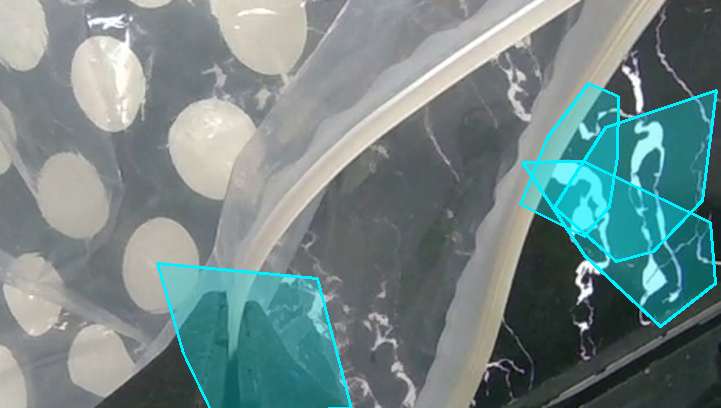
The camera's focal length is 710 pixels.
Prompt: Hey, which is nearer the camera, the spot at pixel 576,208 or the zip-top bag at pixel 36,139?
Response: the zip-top bag at pixel 36,139

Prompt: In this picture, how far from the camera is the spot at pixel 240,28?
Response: about 0.277 m

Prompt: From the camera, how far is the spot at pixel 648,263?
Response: about 0.397 m

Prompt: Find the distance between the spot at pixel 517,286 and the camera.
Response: about 0.367 m

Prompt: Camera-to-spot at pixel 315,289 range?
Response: about 0.324 m

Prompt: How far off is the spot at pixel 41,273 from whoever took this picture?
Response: about 0.271 m

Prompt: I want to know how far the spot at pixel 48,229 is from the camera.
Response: about 0.268 m

